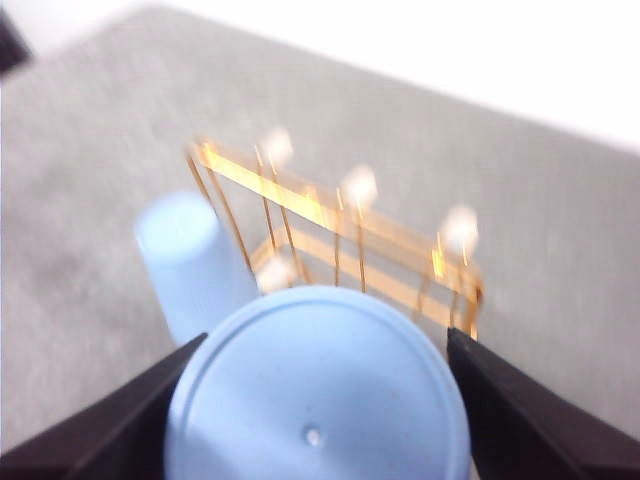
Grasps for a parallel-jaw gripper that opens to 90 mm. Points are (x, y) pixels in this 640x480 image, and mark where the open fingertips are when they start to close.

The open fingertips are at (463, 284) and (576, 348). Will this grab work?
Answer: No

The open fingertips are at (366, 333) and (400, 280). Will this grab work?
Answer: No

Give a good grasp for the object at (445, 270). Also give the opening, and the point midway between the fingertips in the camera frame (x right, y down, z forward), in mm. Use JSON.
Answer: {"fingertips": [[407, 256], [506, 339]], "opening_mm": 80, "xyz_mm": [78, 35, 283]}

